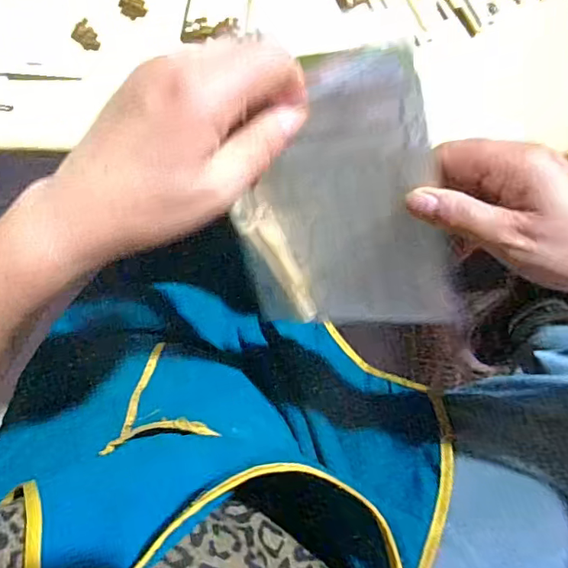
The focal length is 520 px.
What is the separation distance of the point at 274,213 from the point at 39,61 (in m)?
0.199

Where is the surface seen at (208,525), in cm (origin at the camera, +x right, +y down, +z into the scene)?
(-4.5, 13.3, 29.3)

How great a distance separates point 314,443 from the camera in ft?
1.615

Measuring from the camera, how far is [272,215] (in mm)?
359

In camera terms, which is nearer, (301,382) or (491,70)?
(491,70)

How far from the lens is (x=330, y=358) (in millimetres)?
599

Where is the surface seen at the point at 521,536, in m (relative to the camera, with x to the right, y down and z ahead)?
(0.158, 0.174, 0.408)

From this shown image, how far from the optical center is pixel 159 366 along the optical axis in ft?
1.646

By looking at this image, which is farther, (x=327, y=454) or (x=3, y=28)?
(x=327, y=454)

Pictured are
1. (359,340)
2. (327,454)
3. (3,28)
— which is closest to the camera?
(3,28)

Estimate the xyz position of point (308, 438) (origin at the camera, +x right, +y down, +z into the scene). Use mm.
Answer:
(17, 140, 496)

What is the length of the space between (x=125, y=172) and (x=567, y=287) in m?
0.247

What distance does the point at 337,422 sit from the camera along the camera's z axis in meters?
0.507

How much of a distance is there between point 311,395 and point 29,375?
0.290m

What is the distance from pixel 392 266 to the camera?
0.380 meters

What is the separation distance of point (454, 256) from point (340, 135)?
11.0 cm

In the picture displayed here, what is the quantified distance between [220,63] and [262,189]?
146mm

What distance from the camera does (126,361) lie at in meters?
0.531

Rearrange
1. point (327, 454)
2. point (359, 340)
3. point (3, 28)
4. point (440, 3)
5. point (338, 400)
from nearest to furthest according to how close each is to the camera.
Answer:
point (3, 28) < point (440, 3) < point (327, 454) < point (338, 400) < point (359, 340)

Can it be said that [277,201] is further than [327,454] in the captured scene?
No

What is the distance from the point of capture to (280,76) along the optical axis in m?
0.228

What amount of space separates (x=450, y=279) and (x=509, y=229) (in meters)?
0.074

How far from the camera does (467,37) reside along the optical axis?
1.380 ft
